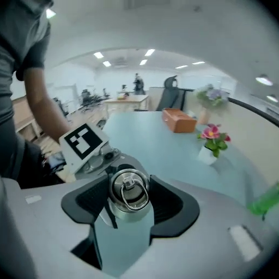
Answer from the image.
[request] Please compare the white marker cube seen at (84,140) and the round steel lid seen at (129,188) and say which is nearer to the camera.
[reply] The round steel lid.
[request] Compute the depth of the orange box seen at (178,120) in camera coordinates. Round it. Spell it out.
[reply] Forty-four centimetres.
[request] Estimate depth: the spot at pixel (155,96). Round it. Spell it out.
[reply] One hundred seventy-seven centimetres.
